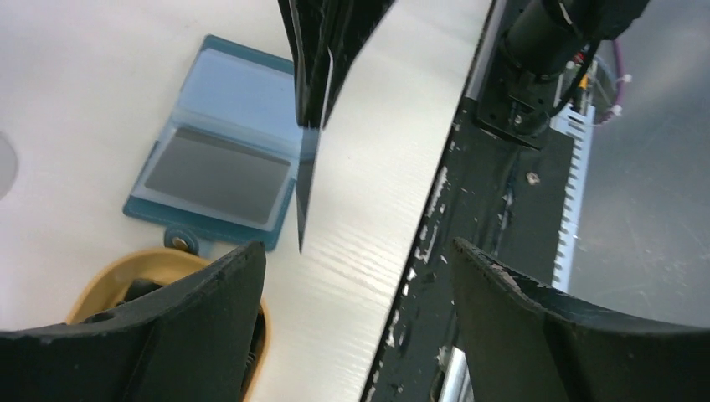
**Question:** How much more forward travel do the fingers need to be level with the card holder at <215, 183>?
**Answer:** About 88 mm.

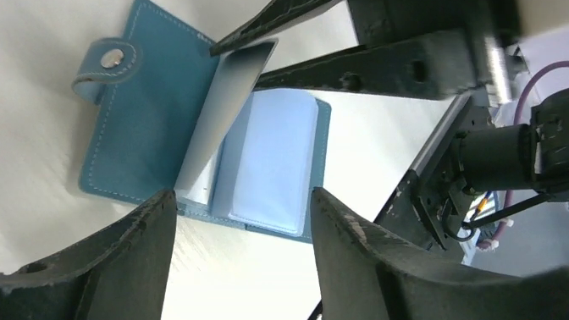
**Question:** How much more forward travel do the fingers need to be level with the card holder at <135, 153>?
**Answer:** About 32 mm.

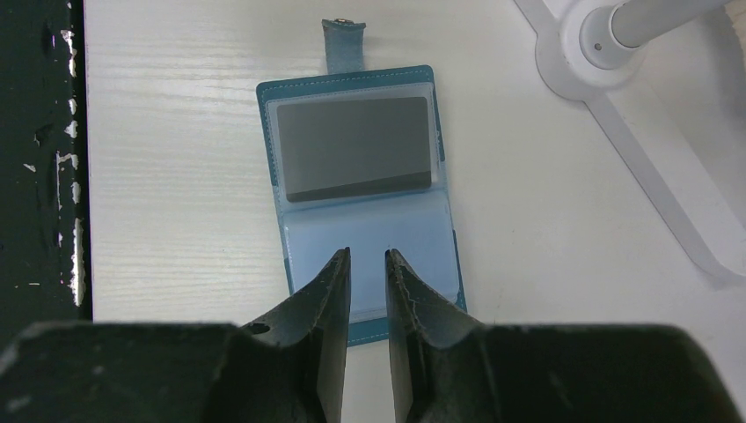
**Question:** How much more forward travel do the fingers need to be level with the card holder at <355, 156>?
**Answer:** About 80 mm.

